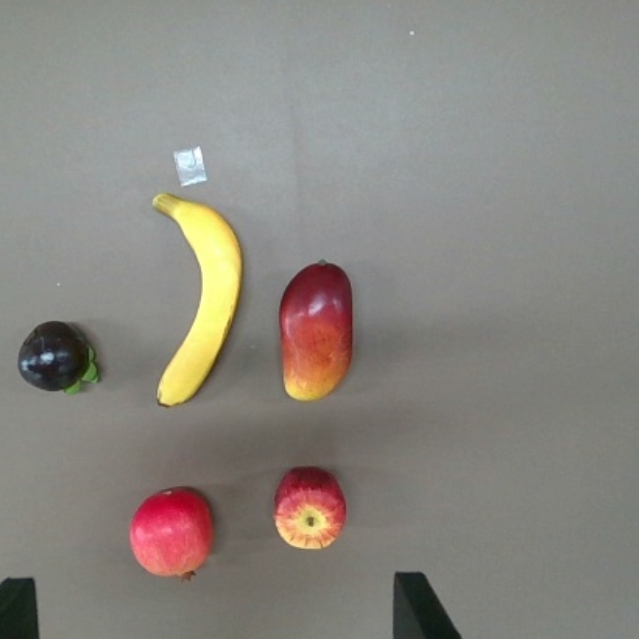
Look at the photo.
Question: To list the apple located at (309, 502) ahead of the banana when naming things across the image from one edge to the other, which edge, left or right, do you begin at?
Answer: Right.

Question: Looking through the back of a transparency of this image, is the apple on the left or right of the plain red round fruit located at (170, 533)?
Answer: Left.

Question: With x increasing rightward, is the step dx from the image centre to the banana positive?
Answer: No.

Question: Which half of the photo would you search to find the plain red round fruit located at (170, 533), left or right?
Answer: Left.

